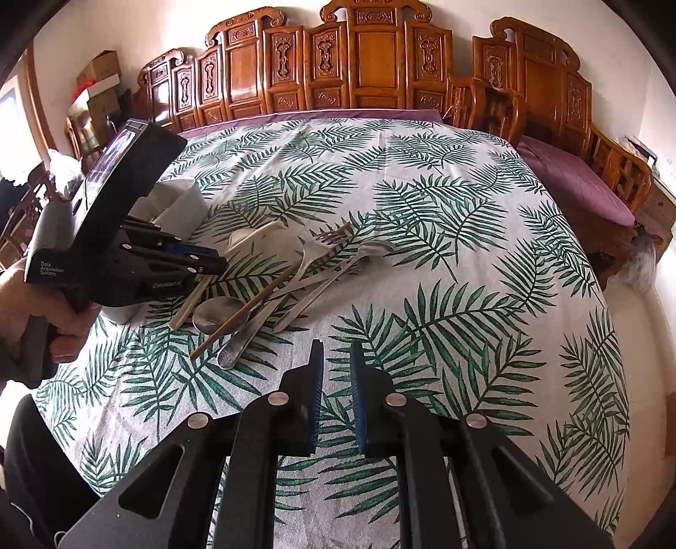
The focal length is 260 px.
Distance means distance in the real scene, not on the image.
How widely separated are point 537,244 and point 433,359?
0.694ft

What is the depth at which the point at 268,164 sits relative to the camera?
15.65 inches

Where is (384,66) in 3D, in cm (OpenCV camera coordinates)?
(21.9, -99.9, 85.8)

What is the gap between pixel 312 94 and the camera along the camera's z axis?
3.356 ft

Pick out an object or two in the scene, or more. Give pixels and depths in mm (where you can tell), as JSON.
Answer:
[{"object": "purple cushion", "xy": [579, 178]}, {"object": "pale cloth", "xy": [423, 203], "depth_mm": 298}]

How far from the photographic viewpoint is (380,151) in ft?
1.319

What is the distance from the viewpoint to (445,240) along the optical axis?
25.5cm

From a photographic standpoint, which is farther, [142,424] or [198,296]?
[198,296]

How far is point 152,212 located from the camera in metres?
0.326

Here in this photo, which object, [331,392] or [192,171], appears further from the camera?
[192,171]

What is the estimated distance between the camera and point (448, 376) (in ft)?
0.553

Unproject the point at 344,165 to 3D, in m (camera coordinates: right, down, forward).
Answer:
(0.013, -0.185, 0.374)

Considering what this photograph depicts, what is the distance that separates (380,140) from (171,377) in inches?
19.28

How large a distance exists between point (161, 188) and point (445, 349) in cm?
42.7

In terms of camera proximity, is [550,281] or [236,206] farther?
[236,206]

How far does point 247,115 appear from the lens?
1.149m

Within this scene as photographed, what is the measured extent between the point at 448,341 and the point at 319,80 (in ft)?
4.277

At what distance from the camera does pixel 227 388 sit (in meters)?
0.175
